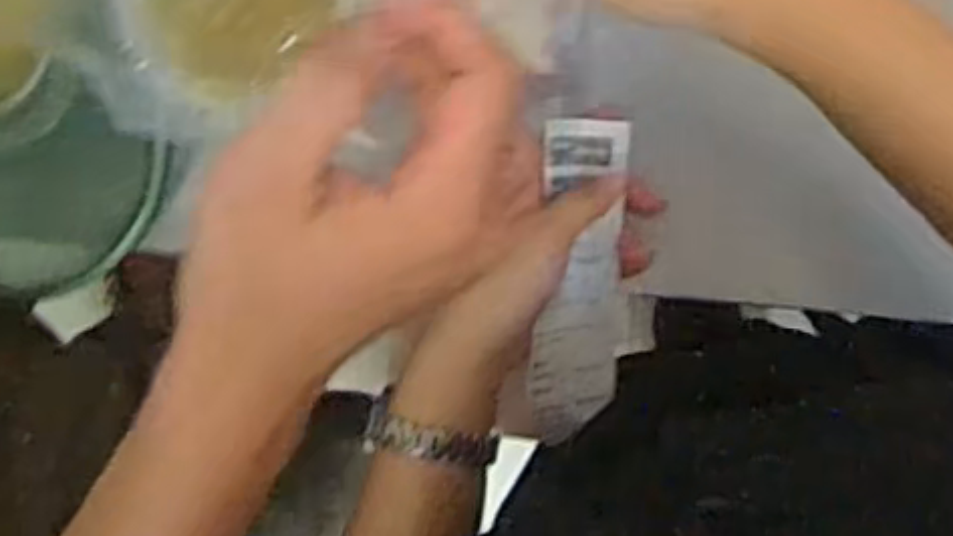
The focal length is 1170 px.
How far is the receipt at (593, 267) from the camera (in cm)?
55.0
